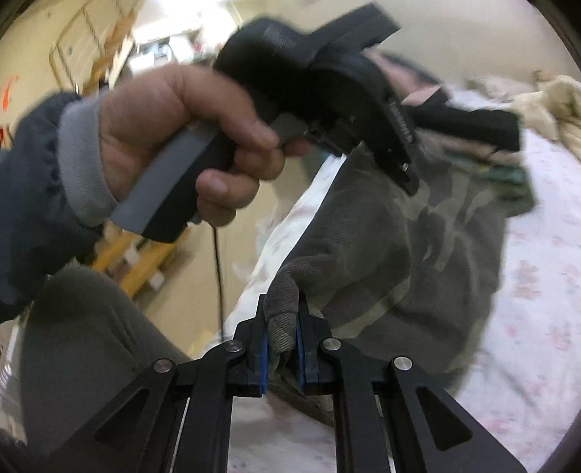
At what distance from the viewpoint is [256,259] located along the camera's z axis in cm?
117.1

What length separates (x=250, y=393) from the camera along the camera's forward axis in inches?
2.45

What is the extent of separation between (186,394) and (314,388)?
4.3cm

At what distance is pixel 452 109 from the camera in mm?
321

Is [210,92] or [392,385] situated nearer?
[392,385]

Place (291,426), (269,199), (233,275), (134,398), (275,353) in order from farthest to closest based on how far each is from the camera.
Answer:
(269,199) > (233,275) > (291,426) > (275,353) > (134,398)

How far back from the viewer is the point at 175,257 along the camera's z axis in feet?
4.88

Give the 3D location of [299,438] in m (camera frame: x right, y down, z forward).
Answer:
(0.012, 0.211, 0.175)

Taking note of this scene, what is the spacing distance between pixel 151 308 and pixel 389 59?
1.85 metres

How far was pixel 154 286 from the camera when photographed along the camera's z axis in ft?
4.25

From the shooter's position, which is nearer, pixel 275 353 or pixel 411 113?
pixel 275 353

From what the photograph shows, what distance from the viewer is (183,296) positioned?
1173mm

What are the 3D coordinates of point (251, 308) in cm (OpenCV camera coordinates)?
(-5.8, 10.6, 32.9)

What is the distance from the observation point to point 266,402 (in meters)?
0.22

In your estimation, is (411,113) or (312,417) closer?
(312,417)

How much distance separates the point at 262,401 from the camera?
0.717 feet

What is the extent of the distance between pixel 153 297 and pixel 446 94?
1934 millimetres

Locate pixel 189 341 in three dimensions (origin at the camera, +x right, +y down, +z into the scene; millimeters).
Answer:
(-468, 484, 928)

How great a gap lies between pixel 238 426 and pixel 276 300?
0.22 m

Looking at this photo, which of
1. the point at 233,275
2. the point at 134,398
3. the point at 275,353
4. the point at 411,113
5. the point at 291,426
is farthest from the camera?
the point at 233,275

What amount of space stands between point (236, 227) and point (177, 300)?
1.947ft

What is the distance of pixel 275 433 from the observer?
183 millimetres

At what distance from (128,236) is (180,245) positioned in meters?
0.39
